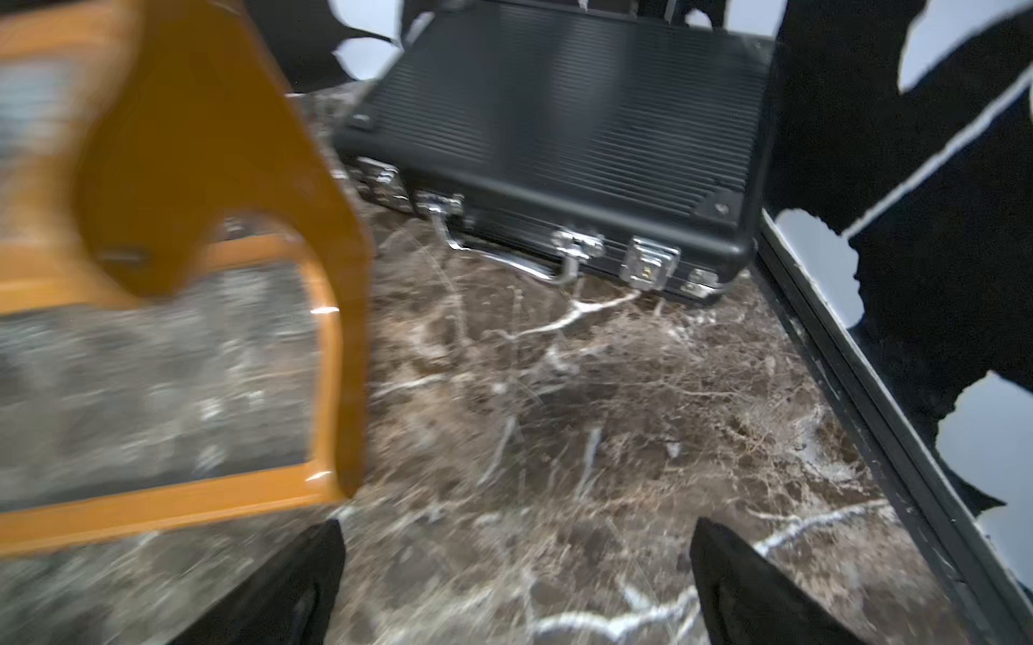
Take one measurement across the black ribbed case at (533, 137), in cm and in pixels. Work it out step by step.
Real size ≈ 28.2 cm
Endpoints: (355, 110), (764, 174)
Apparent size = √((764 − 355)² + (174 − 110)²) = 414 px
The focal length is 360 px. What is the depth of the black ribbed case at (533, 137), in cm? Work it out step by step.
Distance from the camera = focal length × real size / apparent size = 360 × 28.2 / 414 = 24.5 cm
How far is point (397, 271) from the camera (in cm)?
28.6
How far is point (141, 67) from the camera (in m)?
0.114
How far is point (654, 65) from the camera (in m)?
0.270
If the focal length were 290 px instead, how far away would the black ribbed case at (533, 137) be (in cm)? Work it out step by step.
Distance from the camera = focal length × real size / apparent size = 290 × 28.2 / 414 = 19.8 cm
